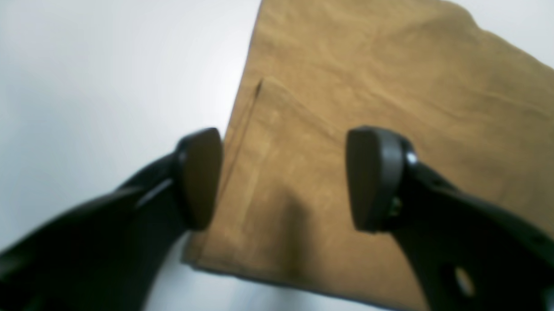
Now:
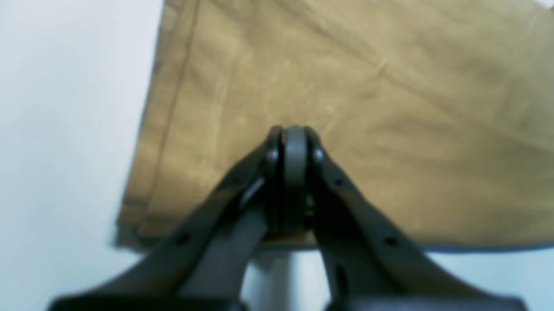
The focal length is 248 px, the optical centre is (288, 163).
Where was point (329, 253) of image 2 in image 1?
on the gripper
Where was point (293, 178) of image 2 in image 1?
moved
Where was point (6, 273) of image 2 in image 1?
out of view
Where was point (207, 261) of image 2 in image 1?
on the gripper
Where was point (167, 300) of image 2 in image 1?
on the gripper
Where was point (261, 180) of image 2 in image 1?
on the gripper
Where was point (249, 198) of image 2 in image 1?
on the gripper
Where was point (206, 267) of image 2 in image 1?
on the gripper
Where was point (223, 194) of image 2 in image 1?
on the gripper
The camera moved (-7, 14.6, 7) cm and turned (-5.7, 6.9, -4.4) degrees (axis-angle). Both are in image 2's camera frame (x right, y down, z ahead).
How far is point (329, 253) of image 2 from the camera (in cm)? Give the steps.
Same point in image 1: it moves with the camera, so can't triangulate
Estimated depth ≈ 8.6 cm
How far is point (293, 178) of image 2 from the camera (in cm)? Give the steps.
Same point in image 1: it moved, so can't triangulate
Estimated depth ≈ 9.5 cm
